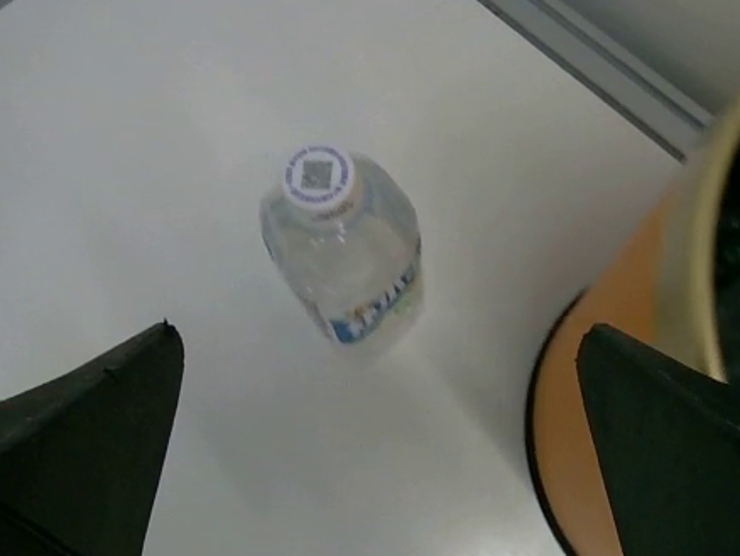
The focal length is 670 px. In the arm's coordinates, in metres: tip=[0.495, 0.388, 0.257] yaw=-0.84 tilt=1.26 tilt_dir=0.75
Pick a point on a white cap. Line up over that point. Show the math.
White cap: pixel (318, 176)
Where the gripper would land: (414, 458)
Error right in the picture ≈ -0.028 m
Error up in the picture ≈ 0.083 m
Picture right, in the arm's axes = (cos(yaw), sin(yaw)) = (cos(-0.84), sin(-0.84)) = (0.667, -0.745)
Picture up, in the arm's axes = (-sin(yaw), cos(yaw)) = (0.745, 0.667)
Move = error right * picture right + error up * picture up = -0.028 * (0.667, -0.745) + 0.083 * (0.745, 0.667) = (0.043, 0.076) m
Goal = tip + move = (0.495, 0.388) + (0.043, 0.076) = (0.538, 0.464) m
Length of the move = sqrt(0.043^2 + 0.076^2) = 0.087 m
Lined up before the move (within 0.02 m)? 0.087 >= 0.02, so no
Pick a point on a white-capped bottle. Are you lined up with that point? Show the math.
White-capped bottle: pixel (340, 222)
Where the gripper would land: (414, 458)
Error right in the picture ≈ -0.022 m
Error up in the picture ≈ 0.072 m
Picture right, in the arm's axes = (cos(yaw), sin(yaw)) = (cos(-0.84), sin(-0.84)) = (0.667, -0.745)
Picture up, in the arm's axes = (-sin(yaw), cos(yaw)) = (0.745, 0.667)
Move = error right * picture right + error up * picture up = -0.022 * (0.667, -0.745) + 0.072 * (0.745, 0.667) = (0.039, 0.064) m
Goal = tip + move = (0.495, 0.388) + (0.039, 0.064) = (0.534, 0.452) m
Length of the move = sqrt(0.039^2 + 0.064^2) = 0.075 m
Lined up (within 0.02 m)? 0.075 >= 0.02, so no
